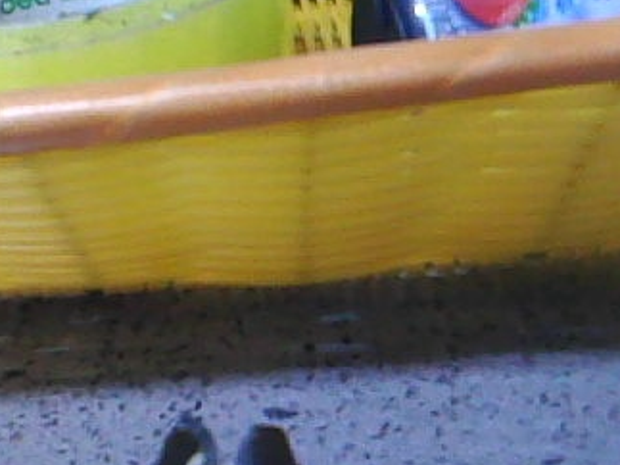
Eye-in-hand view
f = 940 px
For this image, determine the depth of pixel (47,364). (Unit: cm) Number only.

18.7

Work out how far the yellow basket at (227,183) is from the camera's viewpoint. (Unit: cm) Number only.

15.1

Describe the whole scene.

A yellow container with ribbed sides and an orange-brown rim stretches across the view, with some colourful items partly visible behind the rim. Below it is a pale speckled floor with a dark shadow along the container's base. Two dark tips, probably the gripper's fingers, poke in at the bottom edge.

please estimate depth for pixel (258,143)
(Unit: cm) Number only.

14.1

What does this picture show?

It shows a slightly blurry close view of the side of a yellow container with an orange-brown rim, standing over a speckled floor.

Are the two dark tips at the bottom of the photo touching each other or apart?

Apart

Is pixel (150,358) located more distant from the camera compared to pixel (482,125)? Reply YES or NO.

YES.

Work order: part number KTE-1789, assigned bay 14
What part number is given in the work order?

KTE-1789

